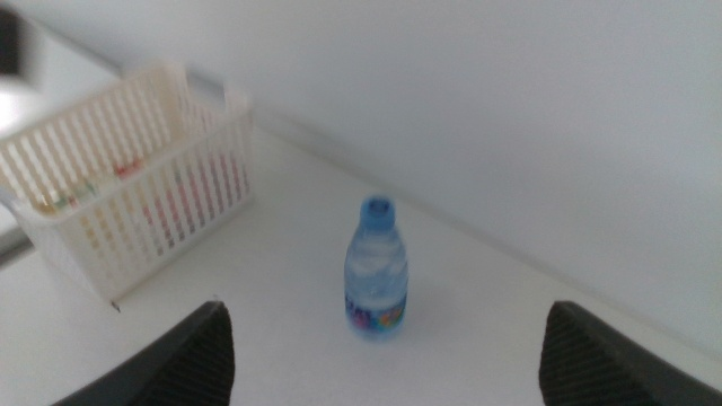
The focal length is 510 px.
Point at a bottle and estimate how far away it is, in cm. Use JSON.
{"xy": [376, 271], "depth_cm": 47.2}
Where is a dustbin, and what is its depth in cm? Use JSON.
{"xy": [134, 193], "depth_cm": 52.2}
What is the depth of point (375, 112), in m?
0.666
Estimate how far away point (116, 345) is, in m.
0.534
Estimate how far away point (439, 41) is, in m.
0.547
